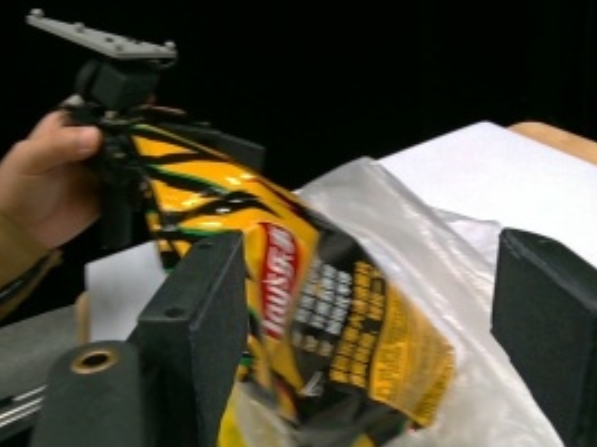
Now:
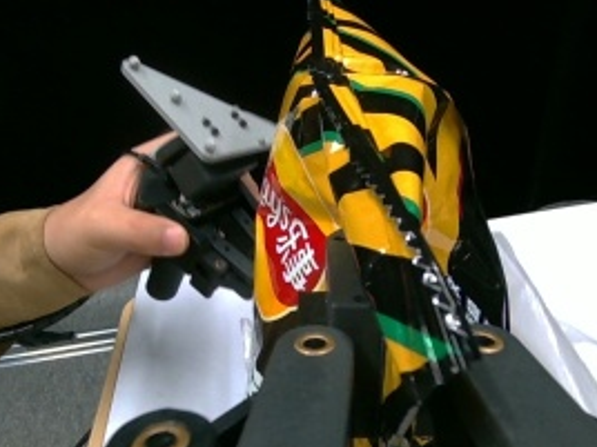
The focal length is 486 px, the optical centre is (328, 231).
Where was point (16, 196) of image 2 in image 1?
out of view
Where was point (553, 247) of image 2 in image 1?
[441, 165]
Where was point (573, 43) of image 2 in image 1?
[429, 17]
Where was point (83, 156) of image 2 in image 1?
out of view
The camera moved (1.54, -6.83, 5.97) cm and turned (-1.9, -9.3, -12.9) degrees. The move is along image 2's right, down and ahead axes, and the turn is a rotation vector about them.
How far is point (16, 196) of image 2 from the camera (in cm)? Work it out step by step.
Same point in image 1: out of view, so can't triangulate
Depth ≈ 110.0 cm
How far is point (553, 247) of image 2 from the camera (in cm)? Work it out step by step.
Same point in image 1: (441, 165)
Lens distortion: small
With the camera's turn undone = (441, 165) rotated by (1.9, 9.3, 12.9) degrees = (543, 182)
Disparity in y = 182 − 247 = -65 px
Pixels from centre = 182 − 231 = -49 px
Depth = (focal length × move down − pixels from centre × move ahead) / disparity = (486 × (-6.83) − (-49) × 5.97) / (-65) = (-3319.38 − (-292.53)) / (-65) = -3026.85 / (-65) = 46.6 cm
